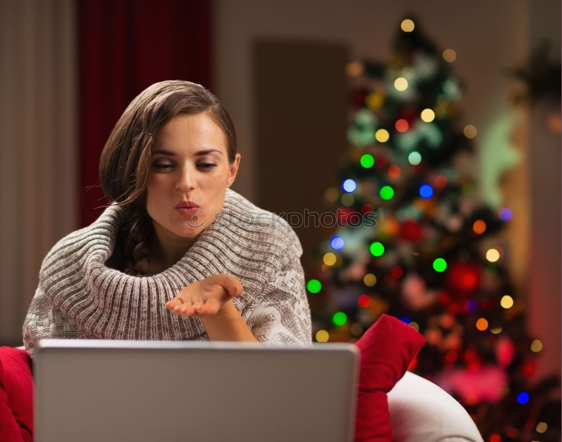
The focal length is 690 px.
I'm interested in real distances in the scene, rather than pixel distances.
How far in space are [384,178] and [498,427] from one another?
3.78 ft

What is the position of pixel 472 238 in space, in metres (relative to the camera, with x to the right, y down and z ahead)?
(0.85, 0.08, 3.07)

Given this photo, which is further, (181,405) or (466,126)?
(466,126)

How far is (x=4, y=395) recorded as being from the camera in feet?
4.21

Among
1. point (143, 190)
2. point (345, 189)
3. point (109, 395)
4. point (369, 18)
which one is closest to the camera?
point (109, 395)

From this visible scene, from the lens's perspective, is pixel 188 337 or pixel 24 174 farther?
pixel 24 174

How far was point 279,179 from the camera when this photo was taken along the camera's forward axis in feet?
11.5

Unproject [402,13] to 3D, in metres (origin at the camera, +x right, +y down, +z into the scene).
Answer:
(0.66, -1.12, 3.75)

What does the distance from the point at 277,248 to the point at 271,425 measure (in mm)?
734

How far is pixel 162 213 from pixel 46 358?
25.7 inches

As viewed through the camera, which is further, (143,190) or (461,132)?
(461,132)

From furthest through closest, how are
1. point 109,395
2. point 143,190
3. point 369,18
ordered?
point 369,18 → point 143,190 → point 109,395

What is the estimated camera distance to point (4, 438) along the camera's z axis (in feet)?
4.05

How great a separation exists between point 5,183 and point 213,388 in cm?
263

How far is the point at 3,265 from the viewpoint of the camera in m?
3.15

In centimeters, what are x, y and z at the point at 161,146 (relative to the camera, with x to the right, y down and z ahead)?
(-25, -16, 146)

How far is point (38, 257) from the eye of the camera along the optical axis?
127 inches

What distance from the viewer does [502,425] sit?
289cm

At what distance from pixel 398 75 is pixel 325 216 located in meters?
0.81

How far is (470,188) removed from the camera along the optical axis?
3.15 m

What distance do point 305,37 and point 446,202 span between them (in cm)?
117

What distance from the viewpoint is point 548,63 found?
3352mm

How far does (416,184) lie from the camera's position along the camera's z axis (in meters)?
3.04
